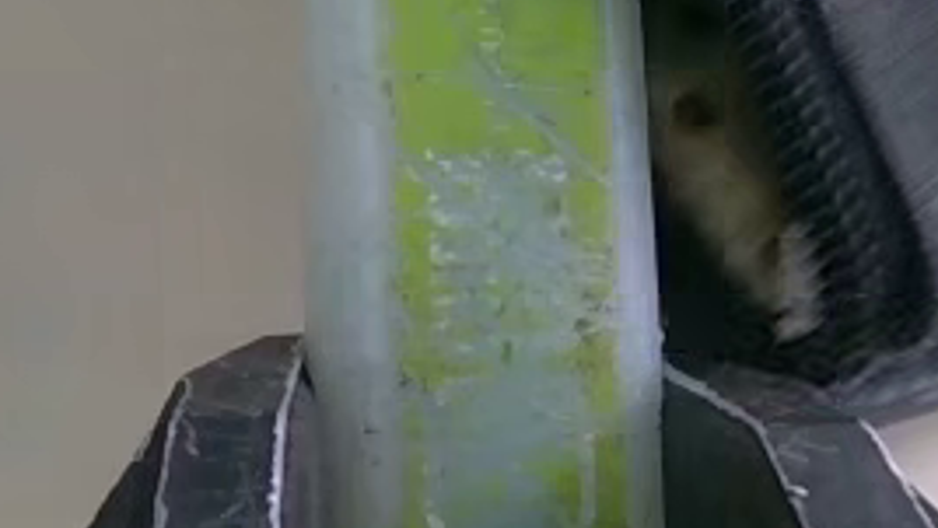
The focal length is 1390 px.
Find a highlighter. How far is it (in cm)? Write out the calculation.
Pixel: (474, 239)
Edges: (306, 357), (659, 350)
Apparent span = √((659 − 306)² + (357 − 350)²) = 353 px
True span ≈ 2.4 cm
Depth = focal length × true span ÷ apparent span = 1390 × 2.4 ÷ 353 = 9.5 cm
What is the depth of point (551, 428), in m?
0.09
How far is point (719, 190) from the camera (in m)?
0.11
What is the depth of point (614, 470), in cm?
9.2
